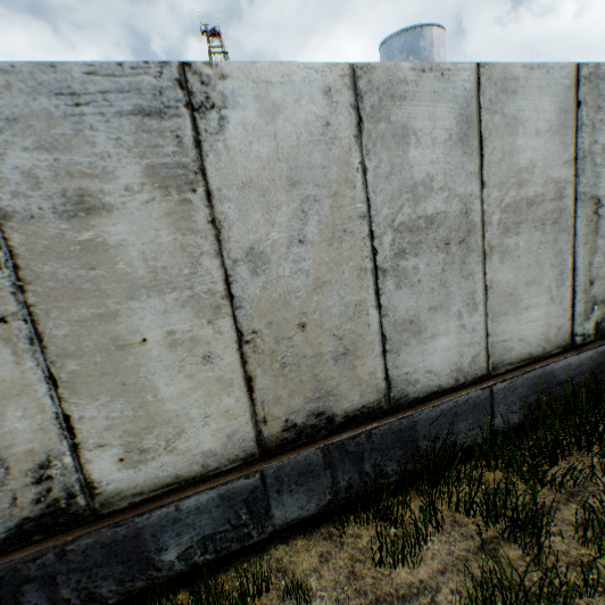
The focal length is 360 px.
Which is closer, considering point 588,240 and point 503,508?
point 503,508

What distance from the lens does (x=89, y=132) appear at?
7.46ft

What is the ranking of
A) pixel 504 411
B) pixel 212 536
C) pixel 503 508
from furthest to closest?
pixel 504 411
pixel 503 508
pixel 212 536

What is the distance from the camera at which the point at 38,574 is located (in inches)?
102

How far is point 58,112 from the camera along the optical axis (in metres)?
2.21

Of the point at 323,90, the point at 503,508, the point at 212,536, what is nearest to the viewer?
the point at 323,90

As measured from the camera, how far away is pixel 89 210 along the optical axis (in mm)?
2344

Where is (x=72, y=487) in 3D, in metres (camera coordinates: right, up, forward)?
(-1.59, -1.28, 2.59)

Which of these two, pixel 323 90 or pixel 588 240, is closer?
pixel 323 90

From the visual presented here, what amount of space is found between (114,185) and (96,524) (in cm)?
237

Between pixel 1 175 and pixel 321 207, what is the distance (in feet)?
6.53

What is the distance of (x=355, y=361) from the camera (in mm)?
3151

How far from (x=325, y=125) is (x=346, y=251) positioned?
0.96m

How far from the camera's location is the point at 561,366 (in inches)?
157

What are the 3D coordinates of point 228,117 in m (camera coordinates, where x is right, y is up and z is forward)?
(-0.50, 1.26, 2.50)

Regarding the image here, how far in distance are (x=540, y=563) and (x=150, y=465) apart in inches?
116

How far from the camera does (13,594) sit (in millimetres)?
2553

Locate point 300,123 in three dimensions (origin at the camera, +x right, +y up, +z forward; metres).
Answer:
(-0.01, 1.31, 2.66)

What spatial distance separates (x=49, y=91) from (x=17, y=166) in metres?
0.47

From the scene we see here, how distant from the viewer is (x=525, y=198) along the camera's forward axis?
3.46m

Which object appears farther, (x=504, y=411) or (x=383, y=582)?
(x=504, y=411)

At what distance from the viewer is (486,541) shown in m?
2.89

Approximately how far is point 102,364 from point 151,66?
1950 millimetres
